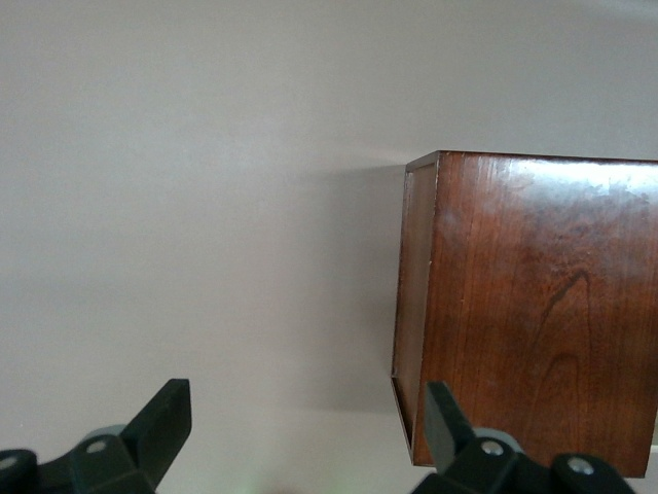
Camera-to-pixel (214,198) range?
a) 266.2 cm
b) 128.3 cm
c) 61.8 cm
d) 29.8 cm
c)
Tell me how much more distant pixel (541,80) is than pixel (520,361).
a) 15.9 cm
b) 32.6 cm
a)
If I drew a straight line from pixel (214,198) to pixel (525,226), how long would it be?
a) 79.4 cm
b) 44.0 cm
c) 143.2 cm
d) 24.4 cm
b)
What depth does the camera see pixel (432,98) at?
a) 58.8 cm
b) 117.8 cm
a)
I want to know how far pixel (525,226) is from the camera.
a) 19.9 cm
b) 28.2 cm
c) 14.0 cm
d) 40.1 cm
d)
